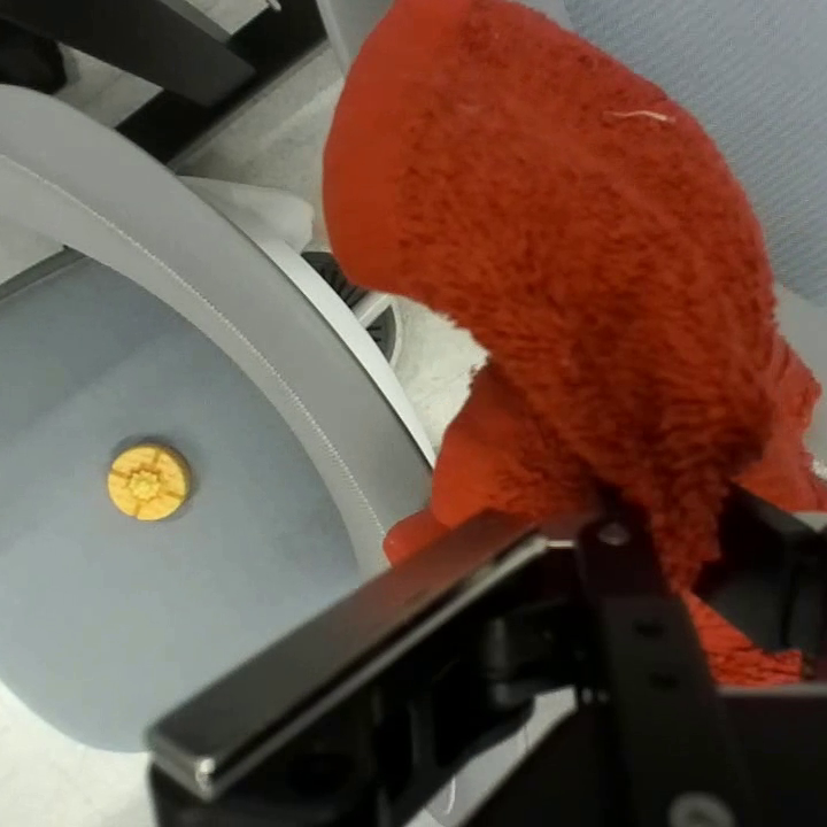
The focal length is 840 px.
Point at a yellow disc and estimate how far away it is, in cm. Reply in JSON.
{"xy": [145, 478], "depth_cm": 78.0}
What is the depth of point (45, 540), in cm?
81.4
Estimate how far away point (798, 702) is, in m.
0.094
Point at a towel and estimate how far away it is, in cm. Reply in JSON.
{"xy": [604, 409], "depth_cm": 15.0}
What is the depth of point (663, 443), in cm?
14.7
